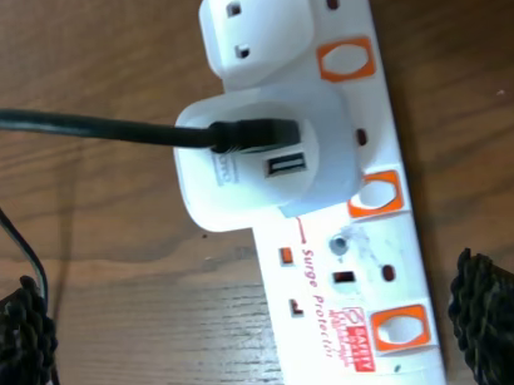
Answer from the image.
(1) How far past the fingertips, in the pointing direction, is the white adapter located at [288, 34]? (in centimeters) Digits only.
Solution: 9.6
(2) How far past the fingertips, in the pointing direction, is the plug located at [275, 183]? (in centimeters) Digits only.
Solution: 5.0
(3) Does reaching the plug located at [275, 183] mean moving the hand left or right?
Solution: right
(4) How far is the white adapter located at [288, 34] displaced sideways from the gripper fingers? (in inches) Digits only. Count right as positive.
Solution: 0.8
